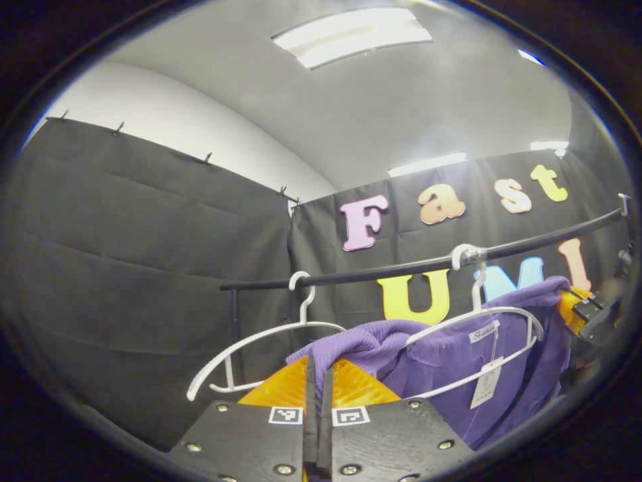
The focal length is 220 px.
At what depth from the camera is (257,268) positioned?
117.4 cm

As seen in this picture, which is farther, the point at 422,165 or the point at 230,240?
the point at 422,165

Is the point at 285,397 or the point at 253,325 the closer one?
the point at 285,397

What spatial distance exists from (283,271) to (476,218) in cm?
113.8

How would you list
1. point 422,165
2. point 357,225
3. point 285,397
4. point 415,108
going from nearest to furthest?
point 285,397 < point 357,225 < point 415,108 < point 422,165

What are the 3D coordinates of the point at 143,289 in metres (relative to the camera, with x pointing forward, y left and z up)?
(0.655, 0.754, -0.234)

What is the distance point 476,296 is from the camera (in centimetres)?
20.5

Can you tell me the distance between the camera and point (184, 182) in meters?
0.985

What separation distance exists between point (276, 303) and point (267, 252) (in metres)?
0.354

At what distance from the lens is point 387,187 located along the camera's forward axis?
121.3 centimetres

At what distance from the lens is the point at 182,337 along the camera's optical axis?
708mm

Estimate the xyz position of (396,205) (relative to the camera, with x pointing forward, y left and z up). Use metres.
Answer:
(1.119, -0.417, 0.220)

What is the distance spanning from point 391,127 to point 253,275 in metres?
2.214

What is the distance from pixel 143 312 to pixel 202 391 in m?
0.485

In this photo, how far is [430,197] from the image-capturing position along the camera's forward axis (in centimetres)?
100.7

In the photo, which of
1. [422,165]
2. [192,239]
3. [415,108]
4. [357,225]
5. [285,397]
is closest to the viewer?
[285,397]

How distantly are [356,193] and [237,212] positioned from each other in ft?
2.489

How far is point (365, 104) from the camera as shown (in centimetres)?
178.0

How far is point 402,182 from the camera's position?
1.162m

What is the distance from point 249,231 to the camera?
123.3 cm

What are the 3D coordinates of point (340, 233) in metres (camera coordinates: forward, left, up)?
(1.239, -0.115, 0.046)

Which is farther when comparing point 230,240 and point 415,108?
point 415,108

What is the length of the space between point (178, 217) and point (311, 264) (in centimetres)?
79.4
